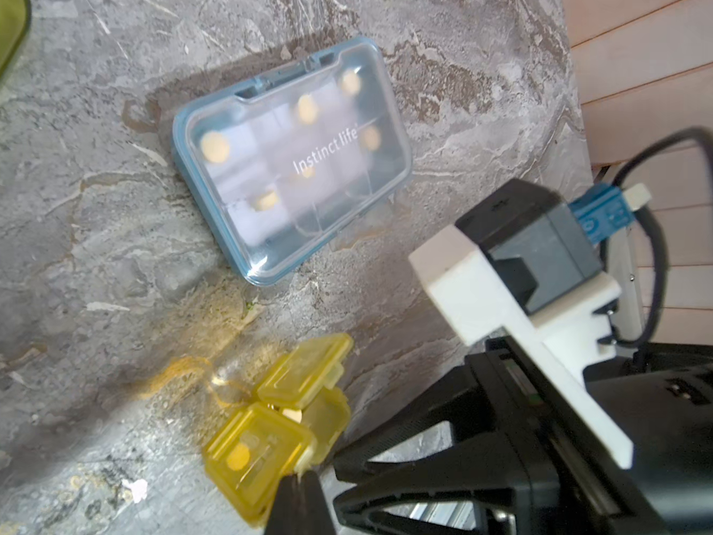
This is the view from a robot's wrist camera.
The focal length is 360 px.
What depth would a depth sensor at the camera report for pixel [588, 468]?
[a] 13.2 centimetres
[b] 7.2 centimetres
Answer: [a] 13.2 centimetres
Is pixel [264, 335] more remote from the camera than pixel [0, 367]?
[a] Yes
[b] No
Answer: [a] Yes
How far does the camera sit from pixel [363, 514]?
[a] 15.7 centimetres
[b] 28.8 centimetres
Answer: [a] 15.7 centimetres
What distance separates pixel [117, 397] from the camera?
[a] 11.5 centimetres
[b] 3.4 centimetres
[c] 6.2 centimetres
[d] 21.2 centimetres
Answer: [a] 11.5 centimetres
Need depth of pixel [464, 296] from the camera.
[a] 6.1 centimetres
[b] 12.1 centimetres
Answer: [b] 12.1 centimetres
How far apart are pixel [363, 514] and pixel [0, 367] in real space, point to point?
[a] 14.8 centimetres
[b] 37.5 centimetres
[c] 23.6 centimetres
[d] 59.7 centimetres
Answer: [a] 14.8 centimetres
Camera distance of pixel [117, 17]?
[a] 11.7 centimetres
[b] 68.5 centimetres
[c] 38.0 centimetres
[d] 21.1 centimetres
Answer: [a] 11.7 centimetres
